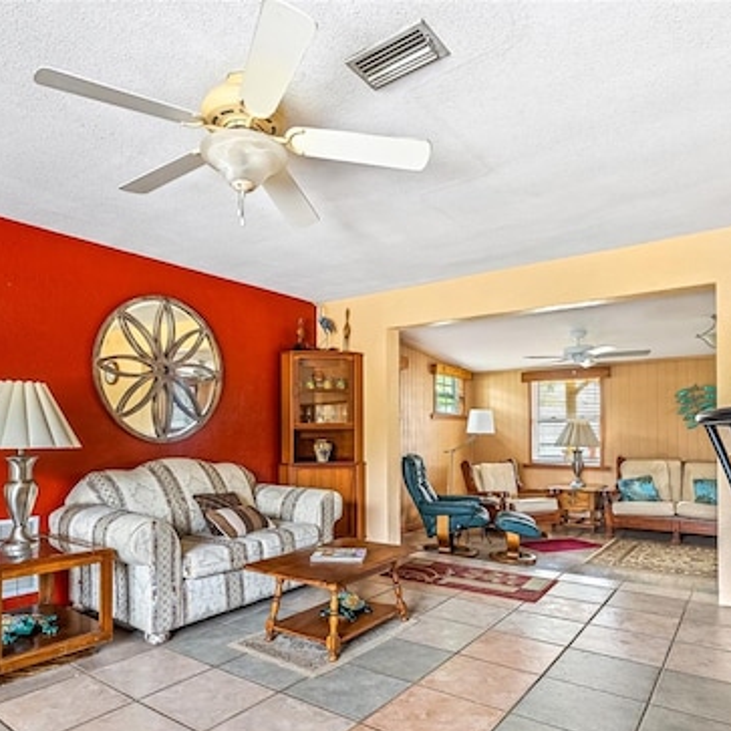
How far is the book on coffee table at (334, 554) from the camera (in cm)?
301.6
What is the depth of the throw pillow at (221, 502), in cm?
369.6
